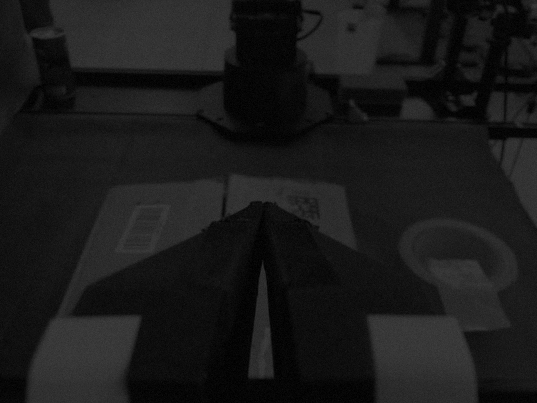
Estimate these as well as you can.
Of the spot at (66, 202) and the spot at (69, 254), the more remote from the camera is the spot at (66, 202).
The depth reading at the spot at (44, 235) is 431 mm.
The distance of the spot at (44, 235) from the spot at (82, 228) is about 30 mm.
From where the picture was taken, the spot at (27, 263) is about 401 mm away.
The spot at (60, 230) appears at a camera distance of 436 mm.
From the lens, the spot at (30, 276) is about 388 mm away.
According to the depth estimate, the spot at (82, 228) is 442 mm from the camera.
